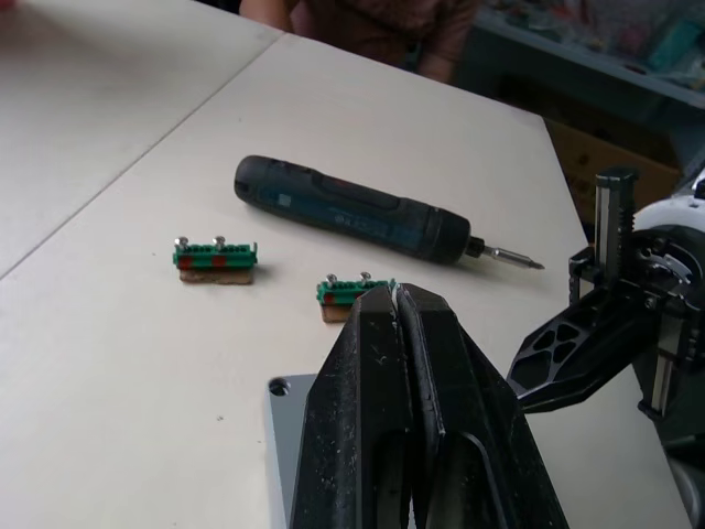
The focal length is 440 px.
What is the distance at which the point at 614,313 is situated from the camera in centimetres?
17.2

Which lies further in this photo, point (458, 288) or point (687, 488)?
point (458, 288)

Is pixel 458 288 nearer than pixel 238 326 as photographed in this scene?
No

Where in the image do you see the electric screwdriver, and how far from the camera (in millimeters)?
[364,211], 306 millimeters

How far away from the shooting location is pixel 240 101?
42.8 cm

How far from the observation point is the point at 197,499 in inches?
7.11

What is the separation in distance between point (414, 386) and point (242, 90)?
1.452 feet

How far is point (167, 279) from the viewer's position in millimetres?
259

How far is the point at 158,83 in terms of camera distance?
16.30 inches

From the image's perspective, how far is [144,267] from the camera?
10.30 inches

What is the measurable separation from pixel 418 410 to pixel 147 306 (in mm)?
218

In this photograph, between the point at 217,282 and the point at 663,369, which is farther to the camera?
the point at 217,282

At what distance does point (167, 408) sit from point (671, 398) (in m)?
0.226

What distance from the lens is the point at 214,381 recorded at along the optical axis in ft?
0.723

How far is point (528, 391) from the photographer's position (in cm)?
16.3

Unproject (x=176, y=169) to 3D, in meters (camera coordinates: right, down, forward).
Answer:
(-0.138, -0.073, 0.335)

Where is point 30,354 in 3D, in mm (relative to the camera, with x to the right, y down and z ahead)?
(-157, 44, 207)

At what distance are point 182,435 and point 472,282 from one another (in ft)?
0.724
